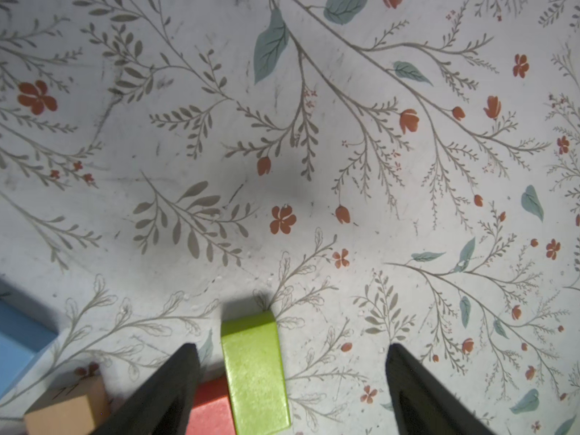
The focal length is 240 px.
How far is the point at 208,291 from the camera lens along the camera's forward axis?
137 millimetres

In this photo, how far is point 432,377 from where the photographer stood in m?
0.08

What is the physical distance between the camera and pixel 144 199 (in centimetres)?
12.6

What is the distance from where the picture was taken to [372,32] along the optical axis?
0.496ft

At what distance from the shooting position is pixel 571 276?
0.21 meters

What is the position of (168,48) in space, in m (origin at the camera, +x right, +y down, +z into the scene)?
(-0.062, -0.081, 0.124)

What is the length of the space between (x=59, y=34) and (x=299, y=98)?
11.7 centimetres

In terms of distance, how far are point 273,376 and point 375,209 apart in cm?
11.1

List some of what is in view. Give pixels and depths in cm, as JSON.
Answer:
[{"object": "red block", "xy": [211, 406], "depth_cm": 12.7}, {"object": "lime green block", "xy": [256, 373], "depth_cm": 13.2}]

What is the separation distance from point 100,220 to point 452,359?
0.25m

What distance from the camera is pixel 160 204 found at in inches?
5.03

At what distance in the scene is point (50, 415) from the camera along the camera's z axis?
110 mm

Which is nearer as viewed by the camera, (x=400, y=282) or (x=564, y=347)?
(x=400, y=282)

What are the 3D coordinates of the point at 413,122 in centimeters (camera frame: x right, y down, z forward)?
(8.2, -5.9, 16.2)

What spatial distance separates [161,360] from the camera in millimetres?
133

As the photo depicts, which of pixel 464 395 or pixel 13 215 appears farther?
pixel 464 395

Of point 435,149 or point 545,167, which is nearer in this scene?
point 435,149

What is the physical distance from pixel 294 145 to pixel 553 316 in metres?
0.27
